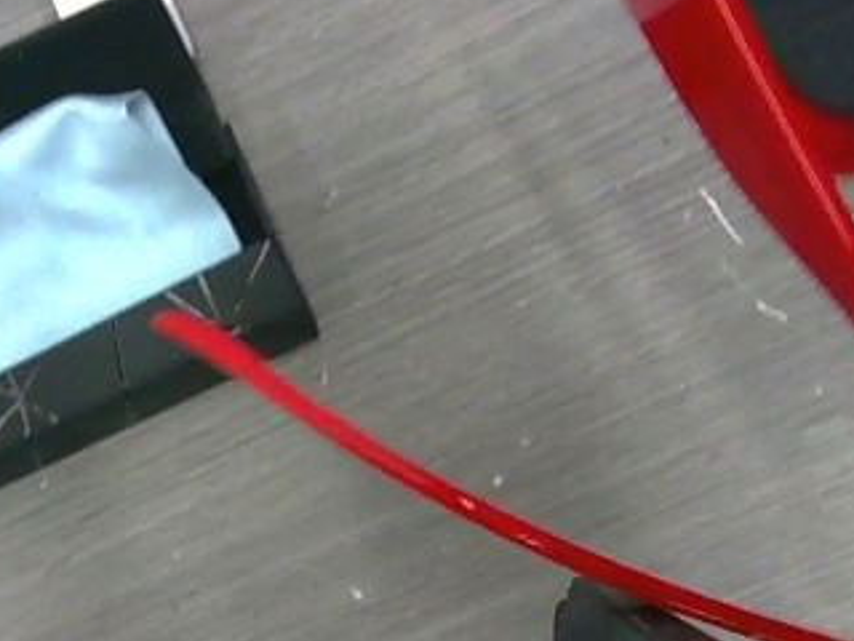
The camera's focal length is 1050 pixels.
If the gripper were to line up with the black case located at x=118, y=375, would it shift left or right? left
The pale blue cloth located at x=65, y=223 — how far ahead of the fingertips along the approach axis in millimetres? approx. 137mm
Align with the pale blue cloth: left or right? left
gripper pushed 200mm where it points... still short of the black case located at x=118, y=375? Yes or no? no
